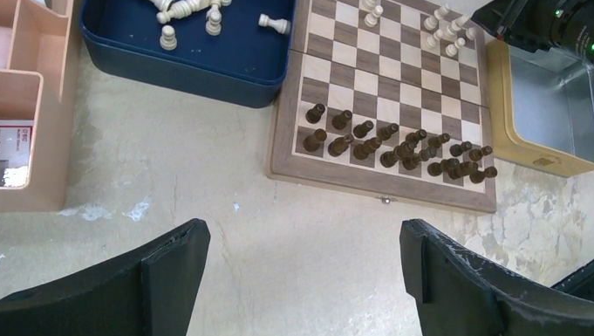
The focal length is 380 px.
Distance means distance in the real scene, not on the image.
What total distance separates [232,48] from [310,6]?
10.8cm

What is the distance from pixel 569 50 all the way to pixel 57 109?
0.472 meters

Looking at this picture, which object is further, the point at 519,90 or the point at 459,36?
the point at 519,90

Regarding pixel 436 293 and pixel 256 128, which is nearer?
pixel 436 293

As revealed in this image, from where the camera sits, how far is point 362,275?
1.312 ft

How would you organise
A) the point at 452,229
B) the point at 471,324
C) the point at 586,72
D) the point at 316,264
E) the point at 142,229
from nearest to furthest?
1. the point at 471,324
2. the point at 142,229
3. the point at 316,264
4. the point at 452,229
5. the point at 586,72

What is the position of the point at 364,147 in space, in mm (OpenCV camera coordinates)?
(73, -23, 400)

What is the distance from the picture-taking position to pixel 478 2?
581mm

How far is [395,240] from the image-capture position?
422mm

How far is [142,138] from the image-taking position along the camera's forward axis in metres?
0.373

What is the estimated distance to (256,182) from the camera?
1.291ft

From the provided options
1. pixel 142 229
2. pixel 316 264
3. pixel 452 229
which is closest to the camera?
pixel 142 229

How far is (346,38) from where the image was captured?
44.6 centimetres

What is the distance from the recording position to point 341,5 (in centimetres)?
45.8

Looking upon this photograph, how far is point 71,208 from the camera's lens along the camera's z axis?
339 millimetres

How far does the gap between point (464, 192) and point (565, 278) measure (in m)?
0.213

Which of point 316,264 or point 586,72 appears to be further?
point 586,72

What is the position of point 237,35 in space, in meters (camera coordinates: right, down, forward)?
(-0.066, -0.150, 0.430)

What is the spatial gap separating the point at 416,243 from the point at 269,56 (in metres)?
0.349

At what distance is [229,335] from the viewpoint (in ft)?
1.141

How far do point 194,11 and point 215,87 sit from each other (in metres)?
0.106

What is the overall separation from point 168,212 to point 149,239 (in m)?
0.029

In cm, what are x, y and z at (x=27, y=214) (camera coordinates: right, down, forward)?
(-22.3, 3.8, 32.9)
